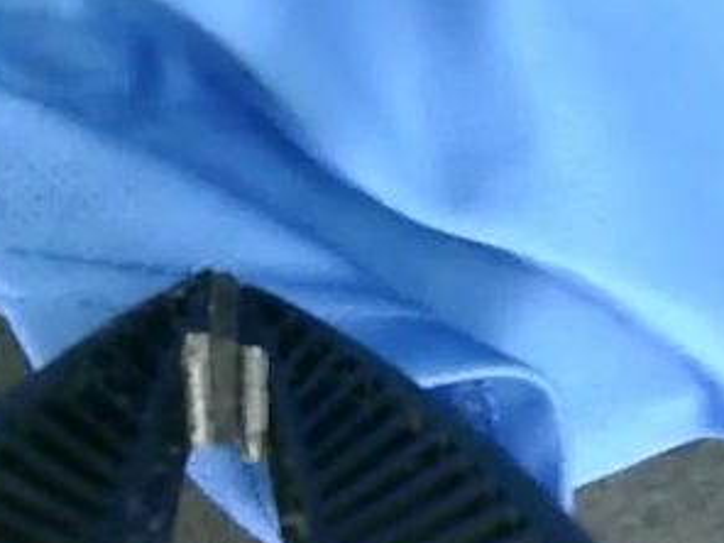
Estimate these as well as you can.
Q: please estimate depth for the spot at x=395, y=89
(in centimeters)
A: The depth is 14.0 cm.
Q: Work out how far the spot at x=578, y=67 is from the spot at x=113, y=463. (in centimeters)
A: Close to 7.5 cm.
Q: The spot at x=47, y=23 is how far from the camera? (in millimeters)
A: 134 mm.
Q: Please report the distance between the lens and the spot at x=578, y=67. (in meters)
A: I'd say 0.139 m.
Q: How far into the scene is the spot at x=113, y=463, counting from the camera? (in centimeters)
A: Approximately 10.1 cm.
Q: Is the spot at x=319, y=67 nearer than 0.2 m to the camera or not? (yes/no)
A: yes
